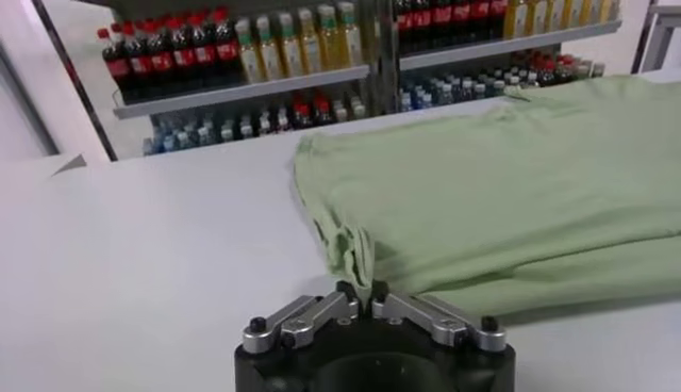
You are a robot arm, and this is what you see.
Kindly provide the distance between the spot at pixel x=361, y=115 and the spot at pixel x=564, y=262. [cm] 115.2cm
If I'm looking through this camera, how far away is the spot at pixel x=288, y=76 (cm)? 123.3cm
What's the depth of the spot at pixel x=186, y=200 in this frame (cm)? 37.8cm
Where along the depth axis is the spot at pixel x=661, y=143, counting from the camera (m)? 0.376m
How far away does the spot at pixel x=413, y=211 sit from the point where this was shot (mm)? 317mm
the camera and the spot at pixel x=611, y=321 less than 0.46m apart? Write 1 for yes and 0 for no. 1
